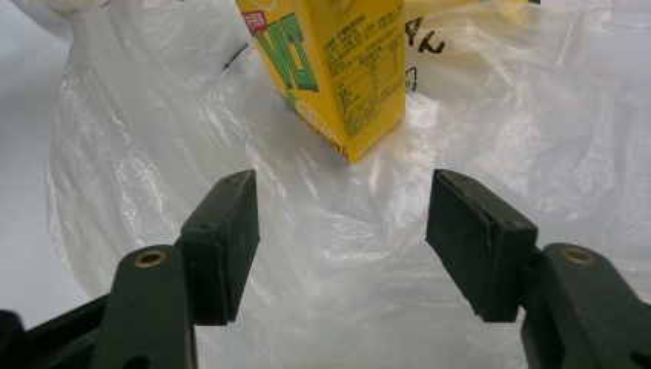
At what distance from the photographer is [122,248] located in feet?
0.602

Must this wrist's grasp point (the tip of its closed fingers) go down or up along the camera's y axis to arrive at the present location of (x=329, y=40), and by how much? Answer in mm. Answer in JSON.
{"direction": "up", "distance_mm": 55}

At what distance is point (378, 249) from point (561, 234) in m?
0.075

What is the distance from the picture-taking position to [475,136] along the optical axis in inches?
6.57

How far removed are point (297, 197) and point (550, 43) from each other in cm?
15.9

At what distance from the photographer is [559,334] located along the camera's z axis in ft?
0.206

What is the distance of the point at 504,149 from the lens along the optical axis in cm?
15.9

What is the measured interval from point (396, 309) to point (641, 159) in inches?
4.89

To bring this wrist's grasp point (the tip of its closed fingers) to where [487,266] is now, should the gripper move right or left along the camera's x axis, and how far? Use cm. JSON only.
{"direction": "right", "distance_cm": 2.8}

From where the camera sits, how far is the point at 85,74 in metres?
0.275

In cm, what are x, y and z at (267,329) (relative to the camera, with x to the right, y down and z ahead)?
(-2.5, 6.4, 14.6)

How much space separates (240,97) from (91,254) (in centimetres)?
12.6

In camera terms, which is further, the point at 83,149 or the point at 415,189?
the point at 83,149

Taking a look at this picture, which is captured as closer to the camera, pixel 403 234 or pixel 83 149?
pixel 403 234

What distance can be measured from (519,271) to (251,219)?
68mm

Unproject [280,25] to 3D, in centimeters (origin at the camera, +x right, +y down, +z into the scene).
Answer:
(-1.7, -5.9, 12.4)

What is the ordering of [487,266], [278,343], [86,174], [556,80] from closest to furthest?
[487,266] < [278,343] < [556,80] < [86,174]

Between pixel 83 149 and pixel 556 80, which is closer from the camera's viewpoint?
pixel 556 80

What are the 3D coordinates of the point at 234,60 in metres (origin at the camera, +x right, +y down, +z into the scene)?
(-0.064, -0.087, 0.234)

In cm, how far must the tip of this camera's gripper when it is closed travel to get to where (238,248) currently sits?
4.4

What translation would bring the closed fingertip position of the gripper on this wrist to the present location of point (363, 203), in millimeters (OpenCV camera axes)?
(10, 3, 52)

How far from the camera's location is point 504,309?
0.252 ft

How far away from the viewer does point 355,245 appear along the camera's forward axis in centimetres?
15.6

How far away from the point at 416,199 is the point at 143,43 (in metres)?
0.255

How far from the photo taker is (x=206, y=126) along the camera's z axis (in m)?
0.213

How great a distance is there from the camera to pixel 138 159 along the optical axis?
21.3cm

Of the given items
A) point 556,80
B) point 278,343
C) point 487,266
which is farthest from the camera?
point 556,80
